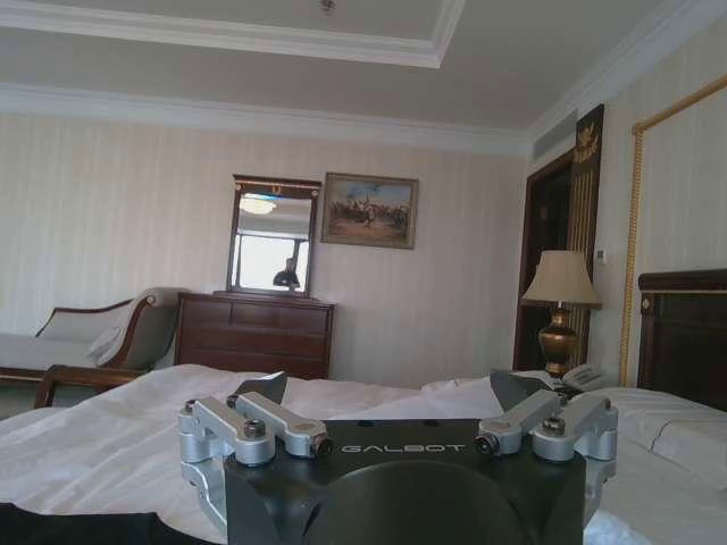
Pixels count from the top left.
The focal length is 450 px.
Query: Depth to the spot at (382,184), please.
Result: 3750 mm
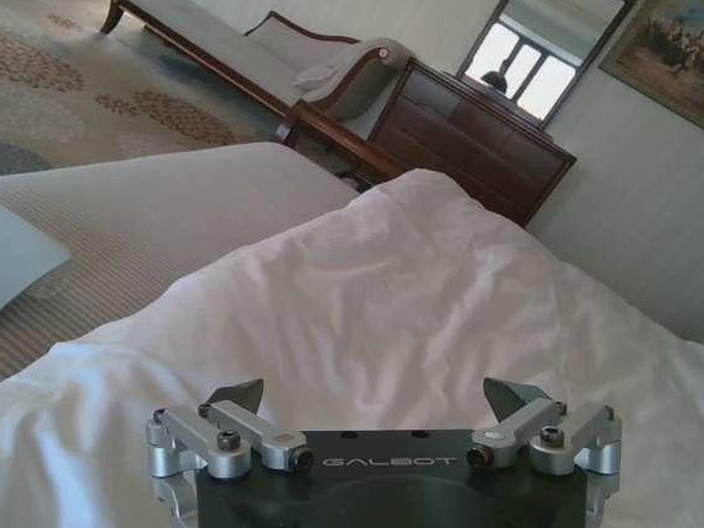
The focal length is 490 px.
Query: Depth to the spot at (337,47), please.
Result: 3329 mm
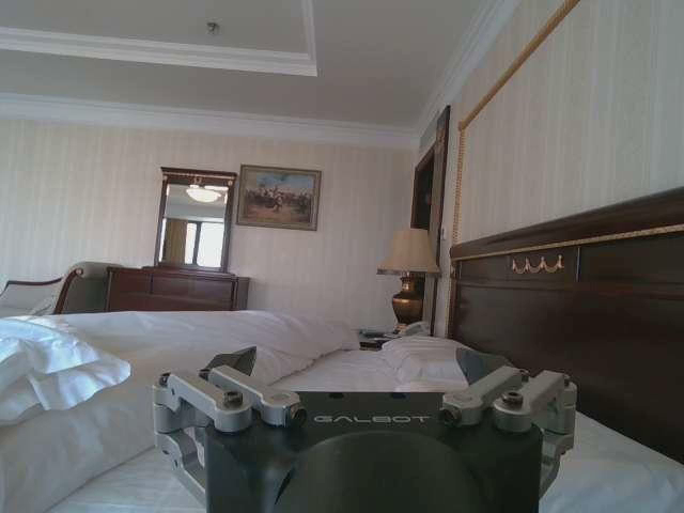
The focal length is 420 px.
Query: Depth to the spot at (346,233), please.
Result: 4046 mm
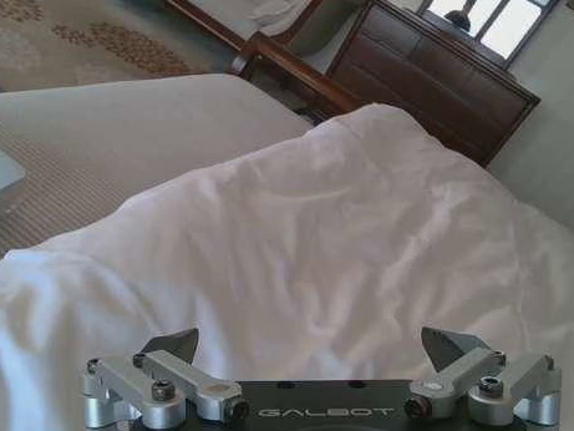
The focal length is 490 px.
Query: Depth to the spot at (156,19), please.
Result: 3235 mm
